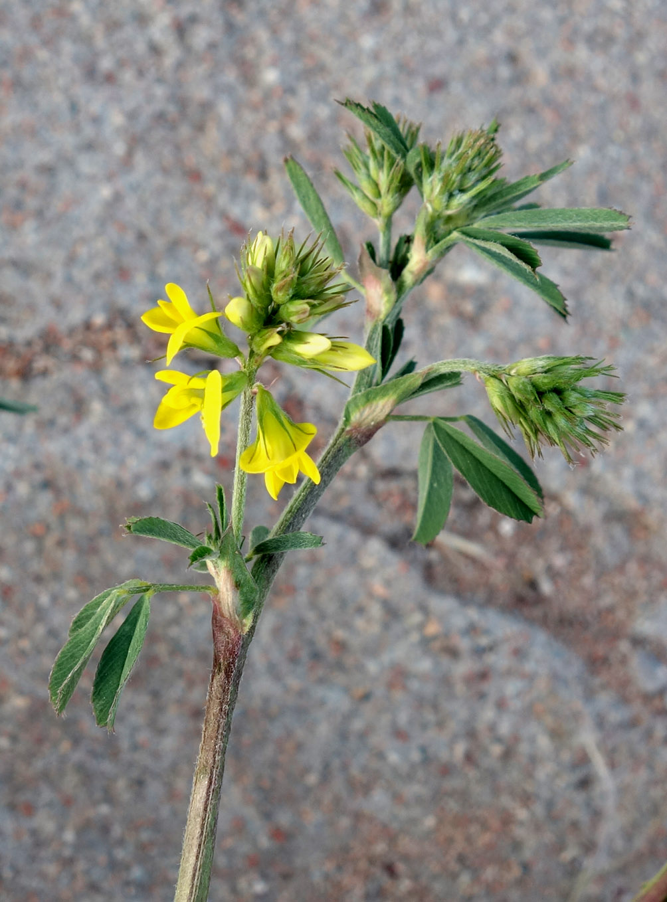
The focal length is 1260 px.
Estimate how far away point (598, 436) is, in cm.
9.6
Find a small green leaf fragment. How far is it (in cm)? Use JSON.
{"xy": [559, 220], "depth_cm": 10.4}
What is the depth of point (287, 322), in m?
0.094
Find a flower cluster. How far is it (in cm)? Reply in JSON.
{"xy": [268, 335], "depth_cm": 9.3}
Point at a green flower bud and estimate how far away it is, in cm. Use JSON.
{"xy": [555, 403], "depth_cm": 9.6}
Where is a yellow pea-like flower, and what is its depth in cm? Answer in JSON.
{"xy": [279, 446], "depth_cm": 9.6}
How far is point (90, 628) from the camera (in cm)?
10.4
